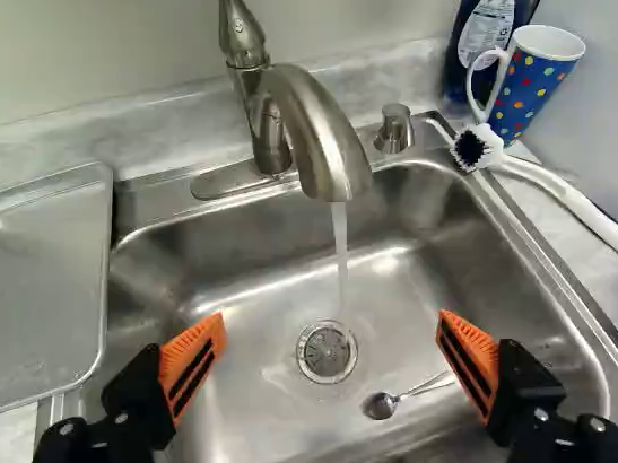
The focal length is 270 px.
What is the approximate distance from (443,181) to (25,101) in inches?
23.13

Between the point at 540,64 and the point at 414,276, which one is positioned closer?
the point at 540,64

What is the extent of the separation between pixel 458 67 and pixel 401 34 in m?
0.102

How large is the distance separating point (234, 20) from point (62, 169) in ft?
1.150

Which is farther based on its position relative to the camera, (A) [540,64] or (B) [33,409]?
(A) [540,64]

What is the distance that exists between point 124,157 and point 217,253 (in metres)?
0.198

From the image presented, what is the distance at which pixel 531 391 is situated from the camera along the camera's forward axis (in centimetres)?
9.5

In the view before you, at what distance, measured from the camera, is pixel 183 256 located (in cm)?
45.1

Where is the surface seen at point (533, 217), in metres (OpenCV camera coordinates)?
(0.315, -0.020, 0.357)

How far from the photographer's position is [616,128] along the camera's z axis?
1.015 ft

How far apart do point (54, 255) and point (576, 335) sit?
2.168 ft

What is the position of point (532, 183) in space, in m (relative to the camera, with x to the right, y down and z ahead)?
(0.336, -0.072, 0.387)

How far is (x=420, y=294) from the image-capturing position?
51.4cm

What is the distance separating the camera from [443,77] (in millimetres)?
473

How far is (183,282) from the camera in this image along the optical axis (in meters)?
0.484

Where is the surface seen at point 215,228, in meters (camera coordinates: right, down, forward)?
(-0.144, -0.003, 0.431)

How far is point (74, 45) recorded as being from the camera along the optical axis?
34.6cm

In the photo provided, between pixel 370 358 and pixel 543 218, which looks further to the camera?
pixel 370 358

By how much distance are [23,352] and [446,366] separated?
1.941 feet

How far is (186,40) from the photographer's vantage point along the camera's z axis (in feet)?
1.226

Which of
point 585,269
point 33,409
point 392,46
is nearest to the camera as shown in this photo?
point 33,409

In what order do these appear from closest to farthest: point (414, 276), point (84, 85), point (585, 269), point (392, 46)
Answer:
point (585, 269) < point (84, 85) < point (392, 46) < point (414, 276)

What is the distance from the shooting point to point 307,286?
1.770 feet
